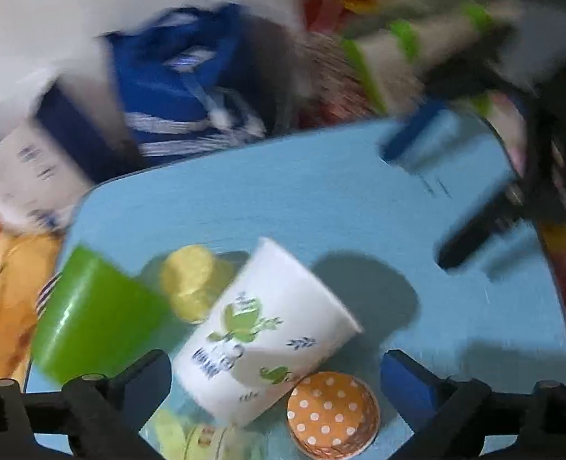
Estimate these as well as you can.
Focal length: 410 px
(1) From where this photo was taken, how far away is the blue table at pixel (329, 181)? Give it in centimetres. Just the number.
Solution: 30
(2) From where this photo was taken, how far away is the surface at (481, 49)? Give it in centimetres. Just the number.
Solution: 22
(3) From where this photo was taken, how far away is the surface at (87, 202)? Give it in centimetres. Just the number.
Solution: 37
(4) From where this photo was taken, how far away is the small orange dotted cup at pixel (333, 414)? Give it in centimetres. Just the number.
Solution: 17
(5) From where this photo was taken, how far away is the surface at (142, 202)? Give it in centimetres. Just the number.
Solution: 35
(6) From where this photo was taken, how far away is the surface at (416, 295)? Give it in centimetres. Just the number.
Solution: 23
